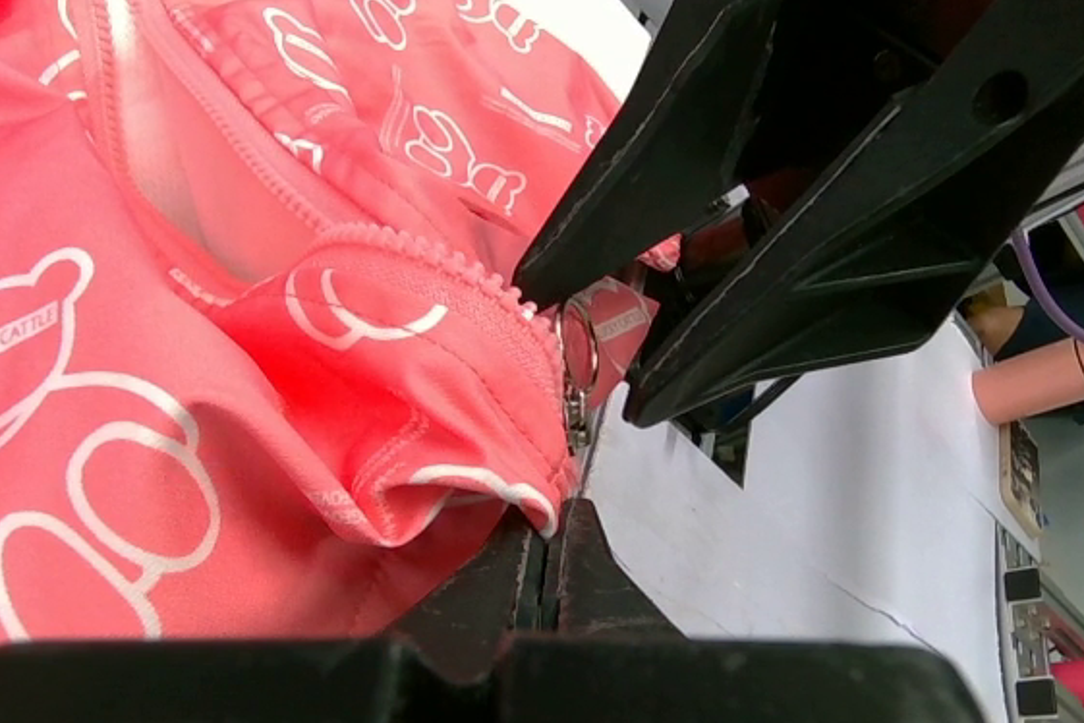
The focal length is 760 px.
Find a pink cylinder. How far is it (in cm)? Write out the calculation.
Pixel: (1059, 374)
Endpoints: (1039, 348), (1058, 407)
Size in pixels = √((1058 − 1039)² + (407 − 348)²) = 62 px
True size ≈ 6.5 cm
Distance from the camera = focal length × true size ÷ size in pixels = 760 × 6.5 ÷ 62 = 79.7 cm
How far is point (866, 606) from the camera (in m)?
0.533
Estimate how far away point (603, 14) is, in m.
0.542
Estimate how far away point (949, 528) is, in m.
0.674
